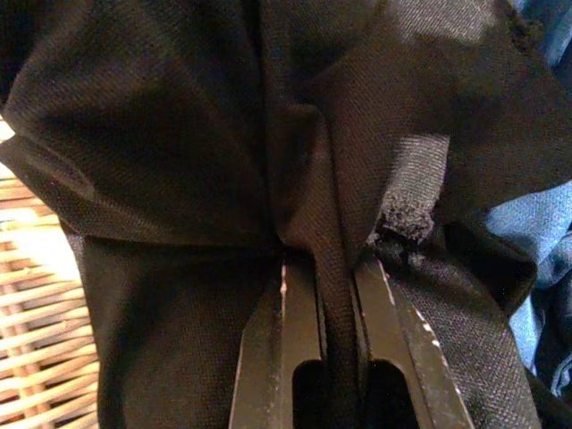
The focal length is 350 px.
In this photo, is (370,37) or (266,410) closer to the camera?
(266,410)

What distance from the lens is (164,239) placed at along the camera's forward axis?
0.094m

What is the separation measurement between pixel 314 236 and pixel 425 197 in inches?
1.36

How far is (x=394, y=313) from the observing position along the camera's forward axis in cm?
7.7

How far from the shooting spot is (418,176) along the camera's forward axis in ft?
0.314

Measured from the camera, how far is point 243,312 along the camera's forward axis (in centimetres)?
9.3

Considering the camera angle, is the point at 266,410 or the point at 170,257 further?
the point at 170,257

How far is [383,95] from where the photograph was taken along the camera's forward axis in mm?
88

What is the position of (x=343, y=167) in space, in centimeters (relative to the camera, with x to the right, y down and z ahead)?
(1.5, -1.3, 8.9)

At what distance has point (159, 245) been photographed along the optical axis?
9.7cm

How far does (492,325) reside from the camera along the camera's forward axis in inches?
3.59

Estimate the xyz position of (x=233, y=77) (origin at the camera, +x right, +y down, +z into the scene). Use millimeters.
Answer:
(-13, -36, 90)

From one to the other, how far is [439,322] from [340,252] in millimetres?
33

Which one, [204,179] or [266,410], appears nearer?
[266,410]

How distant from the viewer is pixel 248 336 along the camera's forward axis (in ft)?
0.244

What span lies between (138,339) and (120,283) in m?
0.017

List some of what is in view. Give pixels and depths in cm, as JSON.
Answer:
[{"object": "black garment", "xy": [180, 161], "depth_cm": 9.0}]
